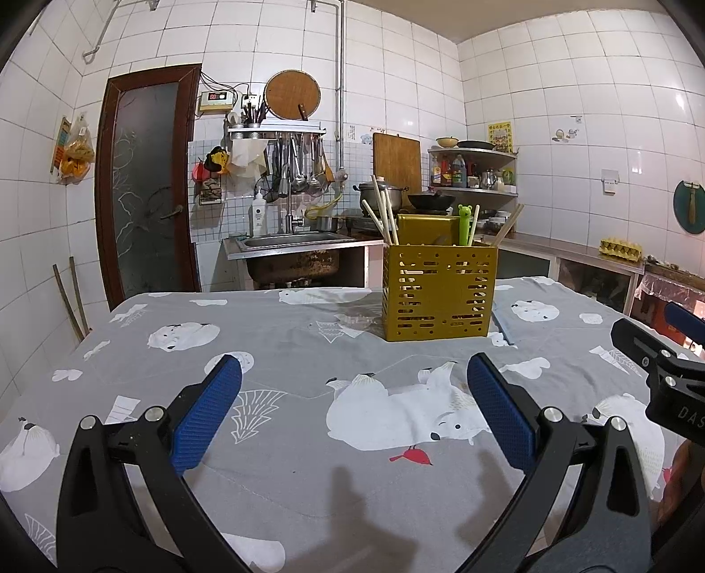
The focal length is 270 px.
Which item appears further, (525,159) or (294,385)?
(525,159)

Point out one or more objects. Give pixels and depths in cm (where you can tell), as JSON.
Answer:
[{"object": "steel sink", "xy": [290, 241]}, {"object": "spoon", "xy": [500, 325], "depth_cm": 38.5}, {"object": "table", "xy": [272, 343], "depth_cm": 35.2}, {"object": "yellow perforated utensil holder", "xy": [437, 292], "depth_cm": 34.6}]

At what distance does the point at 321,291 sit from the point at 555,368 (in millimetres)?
430

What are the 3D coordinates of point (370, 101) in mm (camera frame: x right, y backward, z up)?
(128, -1653, 1325)

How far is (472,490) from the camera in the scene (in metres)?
0.139

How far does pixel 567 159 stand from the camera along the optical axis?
139.1 centimetres

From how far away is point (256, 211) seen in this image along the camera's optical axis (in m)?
1.456

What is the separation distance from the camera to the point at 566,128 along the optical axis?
1311 mm

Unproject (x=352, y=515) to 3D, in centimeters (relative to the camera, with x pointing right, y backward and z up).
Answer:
(0.0, -13.0, -14.7)

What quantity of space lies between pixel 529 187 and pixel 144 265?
2770 millimetres

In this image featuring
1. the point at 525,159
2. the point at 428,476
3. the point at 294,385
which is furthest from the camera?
the point at 525,159

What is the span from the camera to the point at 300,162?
1487mm

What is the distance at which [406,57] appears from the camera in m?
1.665

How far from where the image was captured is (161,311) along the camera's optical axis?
424mm

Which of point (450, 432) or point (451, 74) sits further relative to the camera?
point (451, 74)

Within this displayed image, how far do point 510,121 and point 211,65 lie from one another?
89.64 inches

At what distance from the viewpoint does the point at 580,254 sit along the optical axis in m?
1.075

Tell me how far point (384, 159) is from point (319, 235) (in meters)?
0.801
